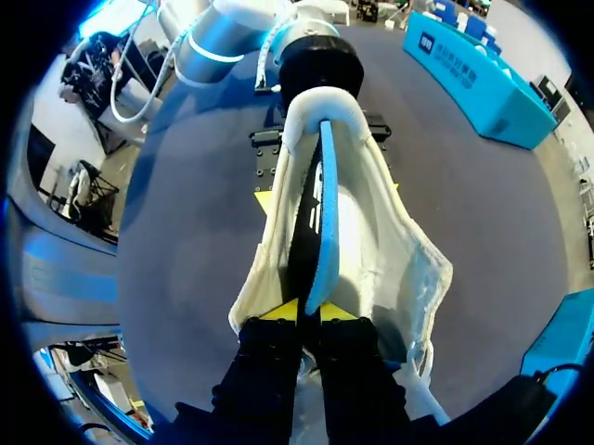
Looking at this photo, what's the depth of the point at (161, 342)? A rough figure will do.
The depth is 6 in.
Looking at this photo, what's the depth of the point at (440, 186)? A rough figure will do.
The depth is 8 in.
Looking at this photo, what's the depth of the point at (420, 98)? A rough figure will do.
The depth is 10 in.
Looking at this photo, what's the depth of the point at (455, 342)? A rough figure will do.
The depth is 6 in.
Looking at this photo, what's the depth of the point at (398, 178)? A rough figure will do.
The depth is 8 in.
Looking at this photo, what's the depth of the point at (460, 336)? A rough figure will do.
The depth is 6 in.
